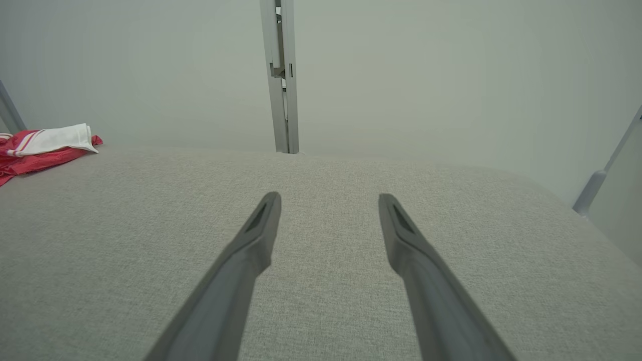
At what distance from the camera does point column 344, row 180 appear (cm)? Leave out the unit.
38.2
Is the garment at column 40, row 148 nearer the camera than point column 107, row 114, or is it the reverse?
garment at column 40, row 148
How far does point column 237, row 168 lie from the point of view of this shot (cm)? Leave out the unit.
41.2
Determine the distance from point column 333, row 150 to the garment at column 40, row 148. [cm] Leave out the unit.
65.3
